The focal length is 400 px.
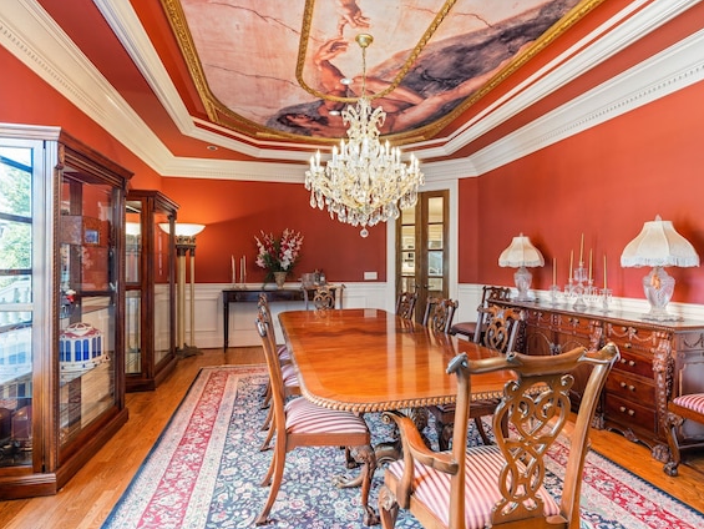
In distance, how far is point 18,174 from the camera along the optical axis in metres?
2.22

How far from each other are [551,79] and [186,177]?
484 cm

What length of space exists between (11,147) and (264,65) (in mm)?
1978

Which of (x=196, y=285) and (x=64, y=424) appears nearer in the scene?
(x=64, y=424)

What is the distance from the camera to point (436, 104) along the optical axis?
4.31 m

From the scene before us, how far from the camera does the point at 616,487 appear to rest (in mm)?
2158

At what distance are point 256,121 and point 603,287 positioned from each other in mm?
4154

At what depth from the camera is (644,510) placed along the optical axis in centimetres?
194

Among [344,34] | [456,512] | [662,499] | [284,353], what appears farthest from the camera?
[284,353]

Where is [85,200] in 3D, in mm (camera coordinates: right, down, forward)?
(-1779, -429, 2749)

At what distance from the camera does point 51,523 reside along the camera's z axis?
6.35 ft

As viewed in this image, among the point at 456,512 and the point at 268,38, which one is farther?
the point at 268,38

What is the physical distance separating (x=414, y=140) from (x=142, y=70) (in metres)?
3.38

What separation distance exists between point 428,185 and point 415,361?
4.69 metres

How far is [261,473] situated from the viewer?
2.38 meters

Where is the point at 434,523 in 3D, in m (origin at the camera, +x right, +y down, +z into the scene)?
(0.26, 0.83, 1.28)

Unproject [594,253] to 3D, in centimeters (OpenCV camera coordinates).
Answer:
(230, -10, 372)

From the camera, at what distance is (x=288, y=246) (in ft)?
20.1

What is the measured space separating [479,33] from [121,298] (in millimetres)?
3322

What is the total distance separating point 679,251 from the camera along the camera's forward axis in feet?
8.55

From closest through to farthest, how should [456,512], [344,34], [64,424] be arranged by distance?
[456,512] < [64,424] < [344,34]

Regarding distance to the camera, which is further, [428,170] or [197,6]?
[428,170]

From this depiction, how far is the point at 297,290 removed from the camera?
231 inches
